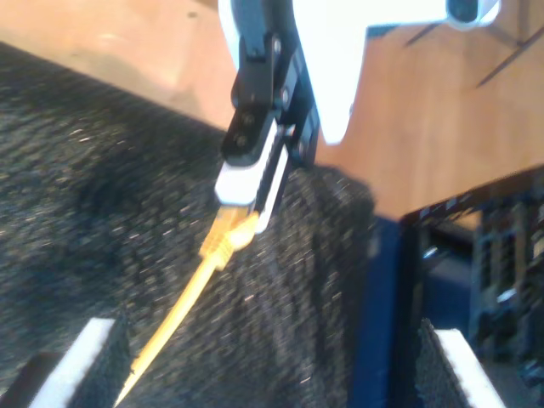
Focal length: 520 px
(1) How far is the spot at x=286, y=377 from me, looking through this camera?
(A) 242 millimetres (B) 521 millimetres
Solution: B
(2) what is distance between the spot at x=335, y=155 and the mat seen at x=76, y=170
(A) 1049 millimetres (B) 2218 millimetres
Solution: A
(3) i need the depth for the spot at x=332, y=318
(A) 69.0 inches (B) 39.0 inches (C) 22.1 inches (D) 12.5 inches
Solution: C
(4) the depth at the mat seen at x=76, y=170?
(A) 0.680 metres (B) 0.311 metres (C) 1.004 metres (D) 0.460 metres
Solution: D
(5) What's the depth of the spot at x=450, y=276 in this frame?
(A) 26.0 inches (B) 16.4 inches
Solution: A
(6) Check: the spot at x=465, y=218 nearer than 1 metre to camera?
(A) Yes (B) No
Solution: A
